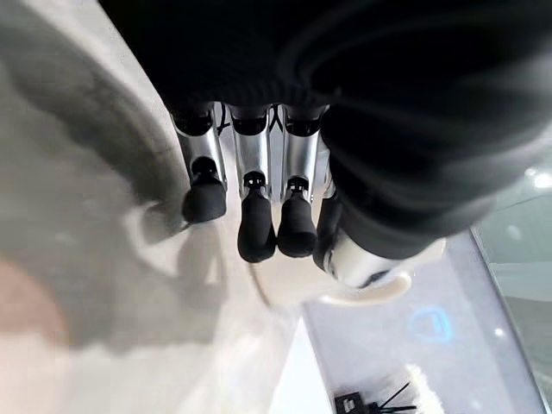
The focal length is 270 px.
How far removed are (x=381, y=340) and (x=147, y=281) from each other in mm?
490

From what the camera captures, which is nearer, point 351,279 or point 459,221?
point 459,221

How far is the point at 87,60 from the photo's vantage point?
0.102m

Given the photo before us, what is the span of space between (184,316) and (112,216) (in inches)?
1.94

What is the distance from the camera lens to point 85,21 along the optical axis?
0.361ft

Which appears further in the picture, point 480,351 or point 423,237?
point 480,351

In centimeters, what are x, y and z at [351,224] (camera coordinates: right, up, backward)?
(2.5, 0.0, -9.1)

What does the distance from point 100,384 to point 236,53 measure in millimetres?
88

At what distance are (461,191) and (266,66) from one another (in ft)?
0.175

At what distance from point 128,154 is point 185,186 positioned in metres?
0.041

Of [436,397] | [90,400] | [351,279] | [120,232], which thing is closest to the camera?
[90,400]

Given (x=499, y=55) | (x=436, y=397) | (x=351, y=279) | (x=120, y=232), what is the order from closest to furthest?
(x=499, y=55)
(x=120, y=232)
(x=351, y=279)
(x=436, y=397)

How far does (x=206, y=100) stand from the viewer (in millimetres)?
79

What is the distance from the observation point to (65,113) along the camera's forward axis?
0.280 feet

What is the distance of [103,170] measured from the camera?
0.094 metres

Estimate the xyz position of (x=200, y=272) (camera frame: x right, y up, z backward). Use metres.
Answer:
(-0.040, -0.025, -0.135)

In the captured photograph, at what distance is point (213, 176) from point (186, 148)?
0.018m

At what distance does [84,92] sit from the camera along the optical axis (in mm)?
96

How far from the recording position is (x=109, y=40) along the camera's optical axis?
0.123 metres

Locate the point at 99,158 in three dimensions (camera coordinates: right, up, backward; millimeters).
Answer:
(-63, 23, -93)

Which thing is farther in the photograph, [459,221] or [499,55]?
[459,221]

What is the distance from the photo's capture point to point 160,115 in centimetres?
14.8

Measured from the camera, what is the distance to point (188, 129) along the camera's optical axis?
10.9 centimetres
